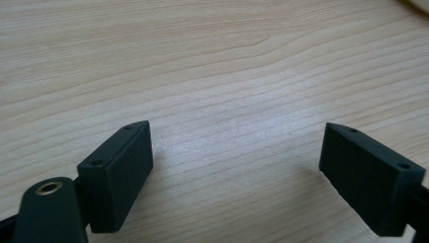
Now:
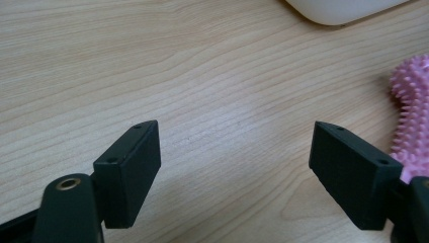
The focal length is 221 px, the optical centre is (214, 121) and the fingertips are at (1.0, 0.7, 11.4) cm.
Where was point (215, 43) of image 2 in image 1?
[312, 30]
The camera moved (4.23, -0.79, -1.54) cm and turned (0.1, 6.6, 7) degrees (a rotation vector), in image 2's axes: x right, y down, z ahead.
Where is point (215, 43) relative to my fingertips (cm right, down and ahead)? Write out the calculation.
Same point in image 1: (312, 30)
Lens distortion: small
Corrected for the turn = (312, 30) rotated by (-0.1, -6.6, -7) degrees = (272, 25)
Parallax in x = 272 - 215 = 57 px
Pixels from centre = 272 - 214 = 58 px
Depth = (focal length * move right - pixels from centre * move ahead) / parallax = (221 * 4.23 - 58 * (-1.54)) / 57 = (934.83 - (-89.32)) / 57 = 1024.15 / 57 = 18.0 cm
Right of the camera = (x - centre x) * depth / focal length = (215 - 214) * 18.0 / 221 = 0.1 cm
Down from the camera = (y - centre y) * depth / focal length = (43 - 121) * 18.0 / 221 = -6.4 cm
Offset = (right, down, depth) - fingertips = (0.1, -6.4, 18.0) - (1.0, 0.7, 11.4) = (-0.9, -7.1, 6.6) cm
Between the fingers? no
